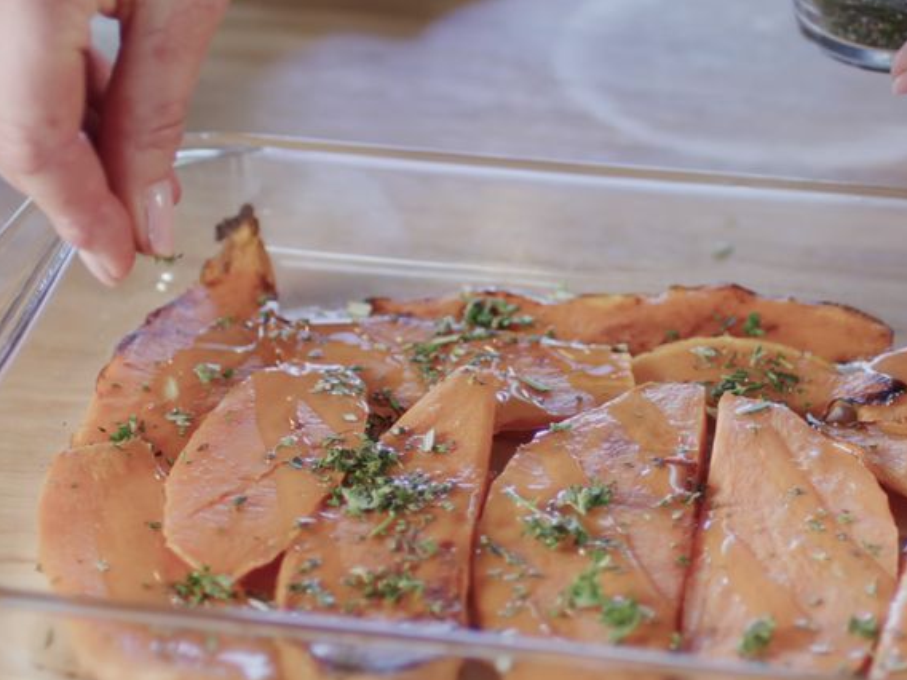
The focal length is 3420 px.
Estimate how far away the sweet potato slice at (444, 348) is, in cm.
95.0
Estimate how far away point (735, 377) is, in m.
0.949
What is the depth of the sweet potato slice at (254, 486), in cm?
90.7
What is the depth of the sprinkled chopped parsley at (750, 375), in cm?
94.4
